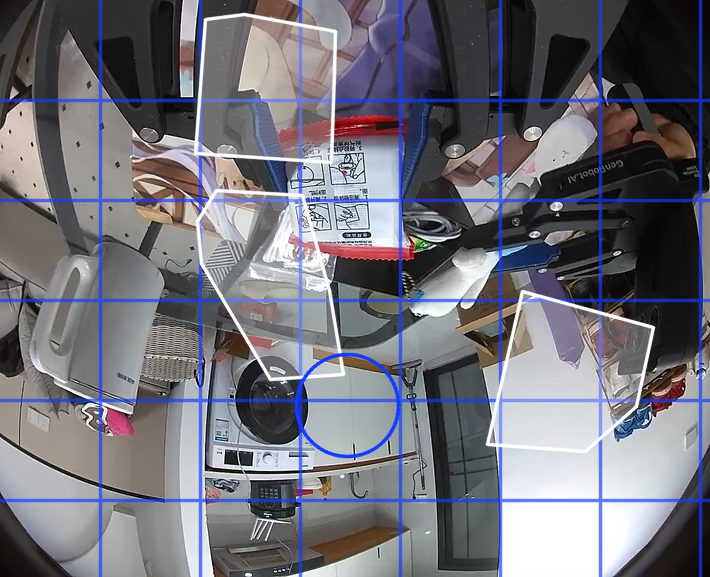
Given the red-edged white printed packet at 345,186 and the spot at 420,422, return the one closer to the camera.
Closer: the red-edged white printed packet at 345,186
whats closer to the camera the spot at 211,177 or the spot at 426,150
Pretty sure it's the spot at 426,150.
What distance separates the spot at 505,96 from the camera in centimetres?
It's about 6.1 cm away.
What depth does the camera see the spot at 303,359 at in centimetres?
The camera is 159.3 cm from the spot at 303,359.
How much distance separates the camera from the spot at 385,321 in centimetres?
Looks like 61.0 cm.
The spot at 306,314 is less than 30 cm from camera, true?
nope
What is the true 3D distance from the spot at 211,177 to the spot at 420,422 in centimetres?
Looks like 248.5 cm.
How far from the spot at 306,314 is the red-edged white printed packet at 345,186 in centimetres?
approx 54.9 cm
